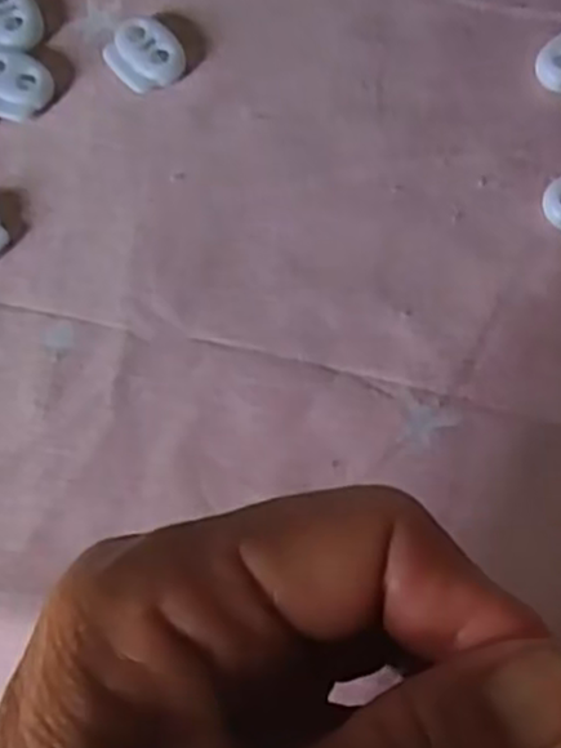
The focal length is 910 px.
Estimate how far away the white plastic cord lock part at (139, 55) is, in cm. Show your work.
Opposite edges: (118, 25), (175, 82)
Real size ≈ 2.3 cm
Apparent size = √((175 - 118)² + (82 - 25)²) = 81 px
Distance = focal length × real size / apparent size = 910 × 2.3 / 81 = 25.8 cm
